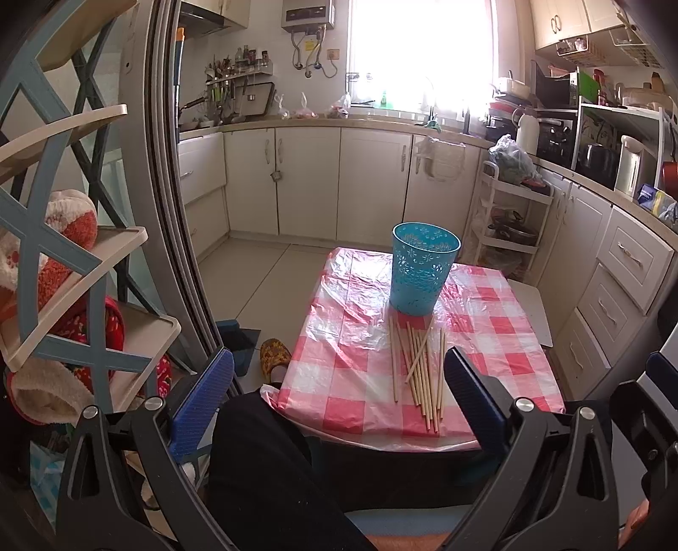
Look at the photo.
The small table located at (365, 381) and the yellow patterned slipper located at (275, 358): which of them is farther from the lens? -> the yellow patterned slipper
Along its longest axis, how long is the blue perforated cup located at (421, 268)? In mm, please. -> 196 mm
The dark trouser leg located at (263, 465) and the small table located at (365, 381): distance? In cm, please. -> 20.4 cm
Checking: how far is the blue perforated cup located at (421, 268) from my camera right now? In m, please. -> 0.450 m
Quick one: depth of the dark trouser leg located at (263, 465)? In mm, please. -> 240 mm
